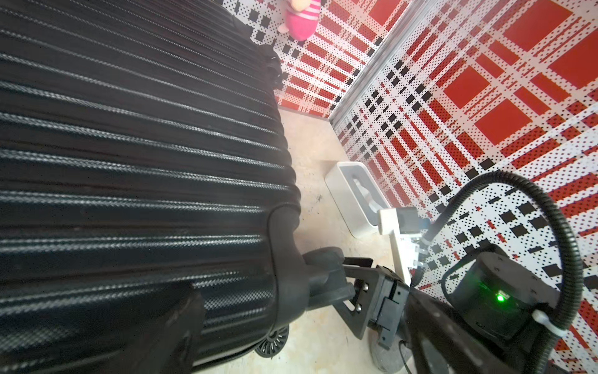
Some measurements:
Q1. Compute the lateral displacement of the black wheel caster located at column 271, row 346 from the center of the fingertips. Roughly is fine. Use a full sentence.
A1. With respect to the gripper tips, the lateral displacement of the black wheel caster located at column 271, row 346 is 4 cm left.

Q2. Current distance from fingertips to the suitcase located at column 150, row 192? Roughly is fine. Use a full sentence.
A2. Right now, the suitcase located at column 150, row 192 is 9 cm from the gripper tips.

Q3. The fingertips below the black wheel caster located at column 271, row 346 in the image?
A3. No.

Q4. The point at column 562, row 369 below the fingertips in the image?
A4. Yes.

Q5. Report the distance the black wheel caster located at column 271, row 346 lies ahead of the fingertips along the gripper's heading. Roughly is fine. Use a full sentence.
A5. Counting only the direction the gripper points, the black wheel caster located at column 271, row 346 is ahead of the jaw tips by 11 cm.

